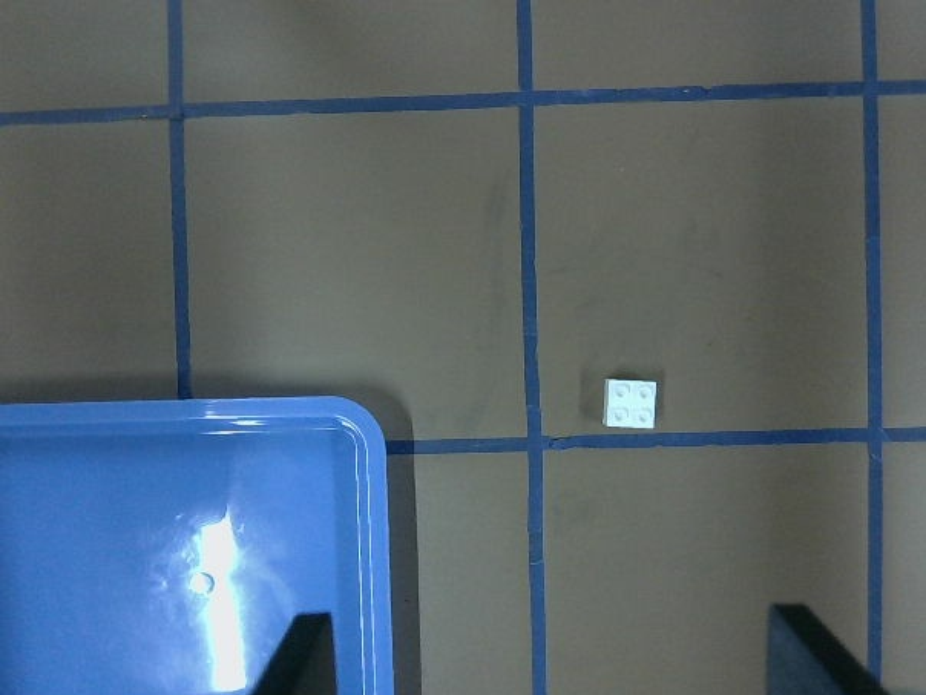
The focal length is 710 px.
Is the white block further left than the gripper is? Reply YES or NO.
NO
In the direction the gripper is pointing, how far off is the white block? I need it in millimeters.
320
